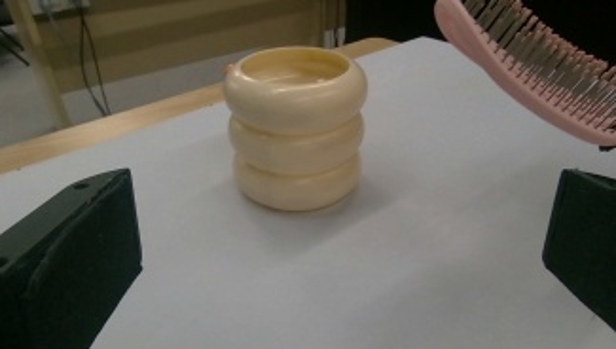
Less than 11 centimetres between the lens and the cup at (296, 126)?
no
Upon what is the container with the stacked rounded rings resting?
It is resting on a table with a white surface.
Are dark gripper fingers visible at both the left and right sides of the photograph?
Yes, they are.
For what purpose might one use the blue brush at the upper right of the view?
The brush is pink rather than blue, and it appears suited to brushing hair.
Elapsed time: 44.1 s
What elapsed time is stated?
44.1 s
